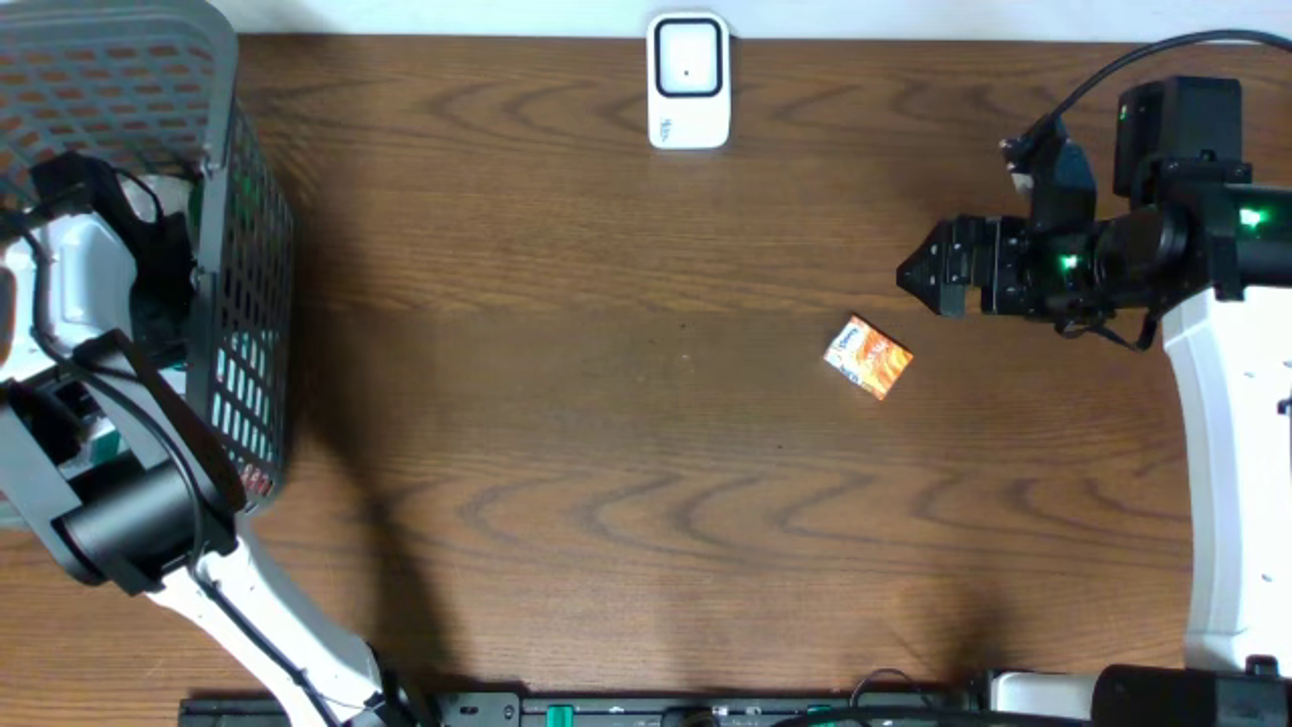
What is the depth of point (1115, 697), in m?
0.475
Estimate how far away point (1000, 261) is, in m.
0.605
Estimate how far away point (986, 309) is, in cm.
61.2
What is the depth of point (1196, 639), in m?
0.432
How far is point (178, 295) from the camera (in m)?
0.776
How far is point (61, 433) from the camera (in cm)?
52.8
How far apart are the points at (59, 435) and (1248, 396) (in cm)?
62.5
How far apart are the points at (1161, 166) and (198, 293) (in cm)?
73.9
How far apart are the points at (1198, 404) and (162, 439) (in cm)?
54.4
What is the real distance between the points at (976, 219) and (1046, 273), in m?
0.060
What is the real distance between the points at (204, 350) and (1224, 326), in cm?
84.6
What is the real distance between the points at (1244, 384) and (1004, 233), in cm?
20.6
